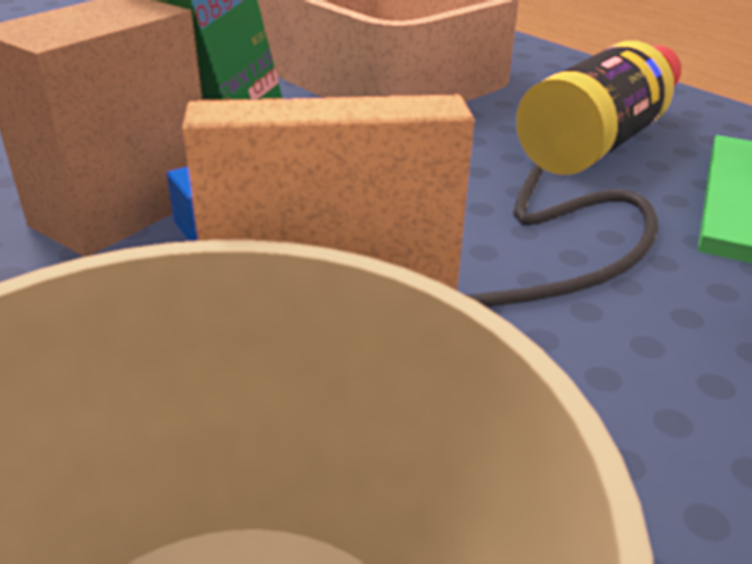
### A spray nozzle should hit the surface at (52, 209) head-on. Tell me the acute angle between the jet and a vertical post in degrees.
About 90 deg

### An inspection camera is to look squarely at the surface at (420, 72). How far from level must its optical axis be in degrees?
About 0 deg

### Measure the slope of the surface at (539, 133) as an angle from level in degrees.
About 90 deg

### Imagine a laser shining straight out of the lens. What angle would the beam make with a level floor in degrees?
About 35 deg

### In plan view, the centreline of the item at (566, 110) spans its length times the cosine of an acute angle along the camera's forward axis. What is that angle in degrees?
About 40 deg

